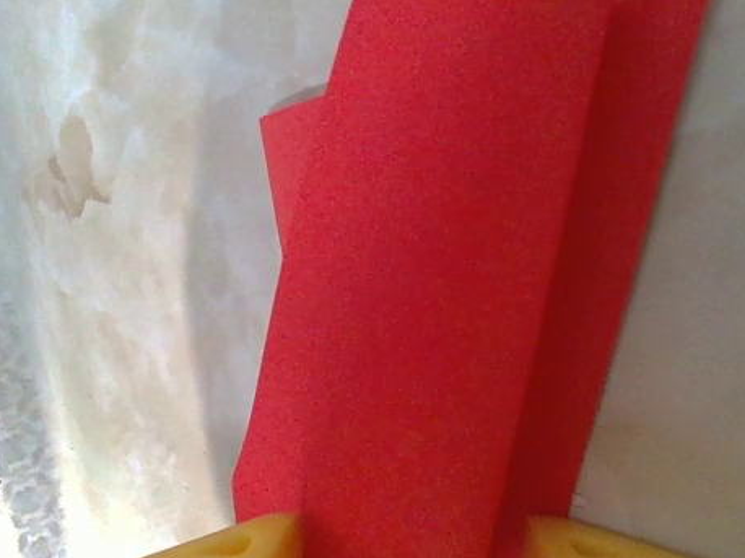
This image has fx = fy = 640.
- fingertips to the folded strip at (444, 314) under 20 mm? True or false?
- False
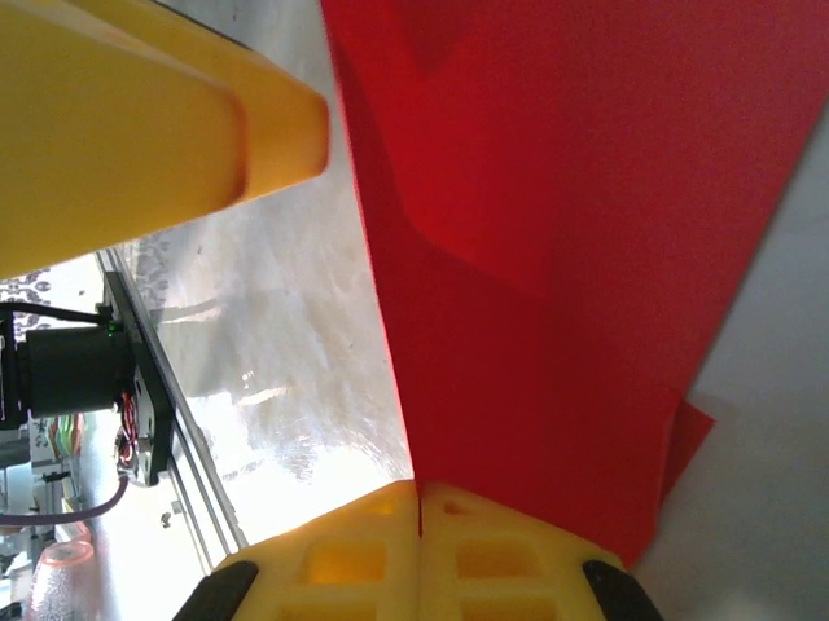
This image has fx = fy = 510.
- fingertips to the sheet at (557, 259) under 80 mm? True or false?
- True
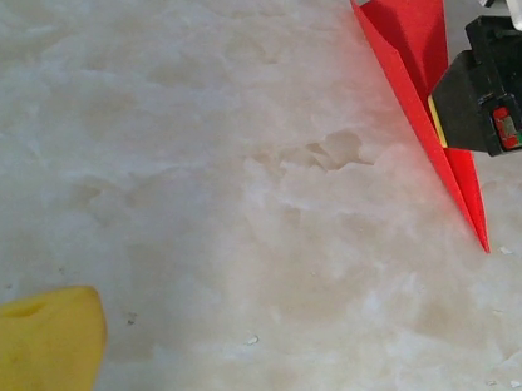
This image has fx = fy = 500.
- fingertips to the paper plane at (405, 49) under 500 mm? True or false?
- True
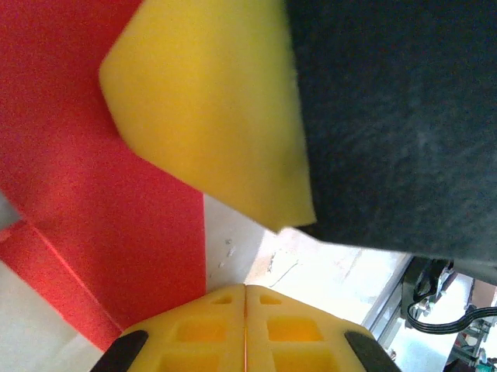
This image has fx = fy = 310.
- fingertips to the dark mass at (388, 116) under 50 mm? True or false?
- False
